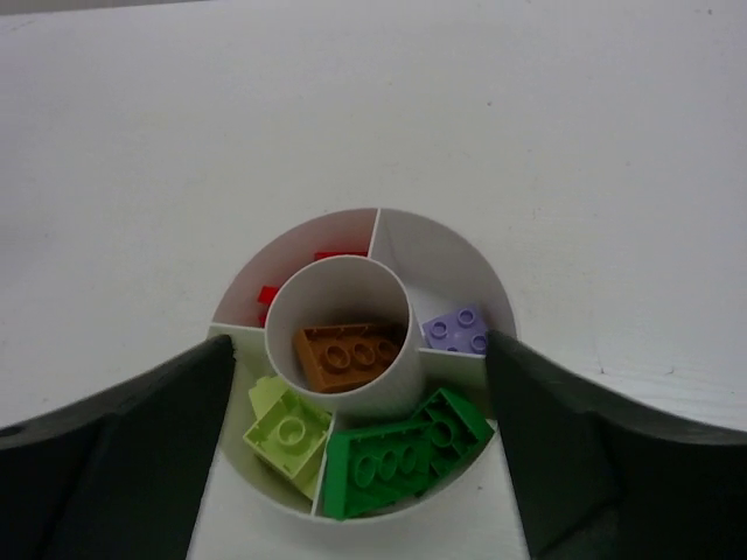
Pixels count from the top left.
Operator: What distance along the pointing axis separates the jaws from the square lilac brick?
Robot: about 59 mm
Operator: How much lateral travel brings the tool tip in line with the green lego at 377,466?
Robot: right: 6 mm
